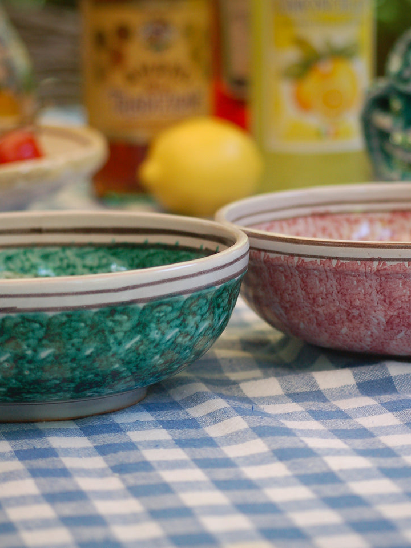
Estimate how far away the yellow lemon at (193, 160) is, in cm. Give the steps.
Edge pixels: (139, 167), (263, 167)
Real span ≈ 7.7 cm
Span in pixels = 263 - 139 = 124 px
Focal length ≈ 1960 px
Depth = focal length · real span / span in pixels = 1960 · 7.7 / 124 = 121.7 cm
